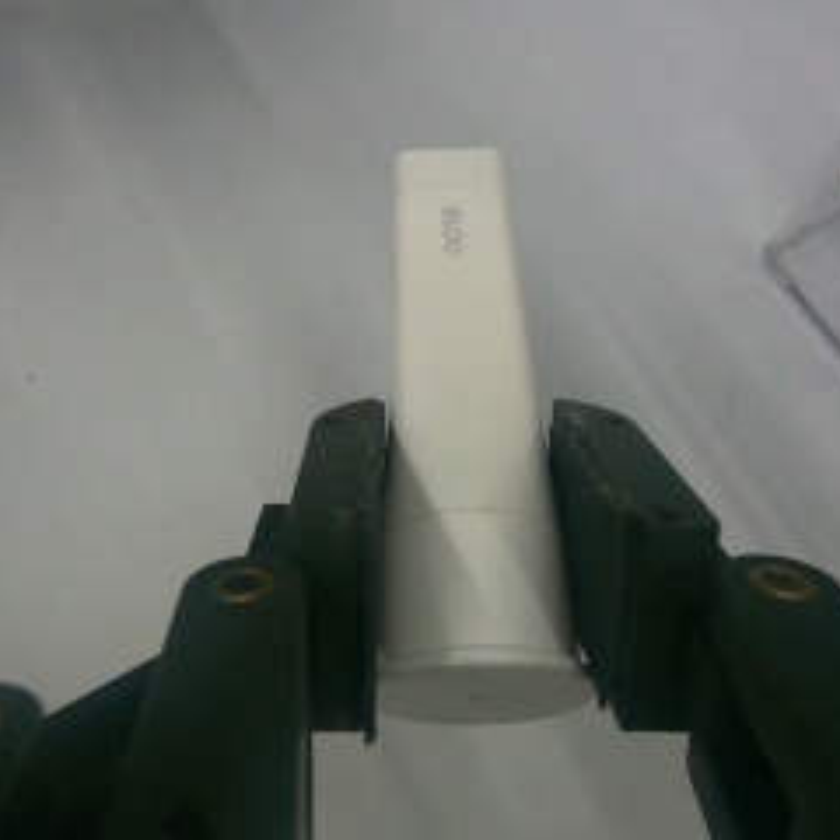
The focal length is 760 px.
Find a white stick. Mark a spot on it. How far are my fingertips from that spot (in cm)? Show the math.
Where the fingertips would meet: at (457, 463), depth ≈ 11.2 cm
White stick: at (456, 299), depth ≈ 9.3 cm
Forward = object depth - fingertip depth = 9.3 - 11.2 = -1.9 cm
Right of the fingertips ≈ -0.2 cm
Down from the fingertips ≈ -2.1 cm
Total distance = sqrt(forward^2 + right^2 + down^2) = sqrt((-1.9)^2 + (-0.2)^2 + (-2.1)^2) = 2.8 cm
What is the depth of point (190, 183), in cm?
21.0
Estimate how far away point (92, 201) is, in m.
0.210
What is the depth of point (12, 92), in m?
0.226
